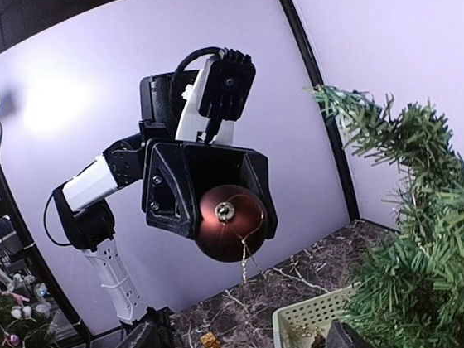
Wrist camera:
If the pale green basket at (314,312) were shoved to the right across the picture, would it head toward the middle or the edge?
The edge.
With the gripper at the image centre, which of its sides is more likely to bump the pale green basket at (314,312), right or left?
Right.
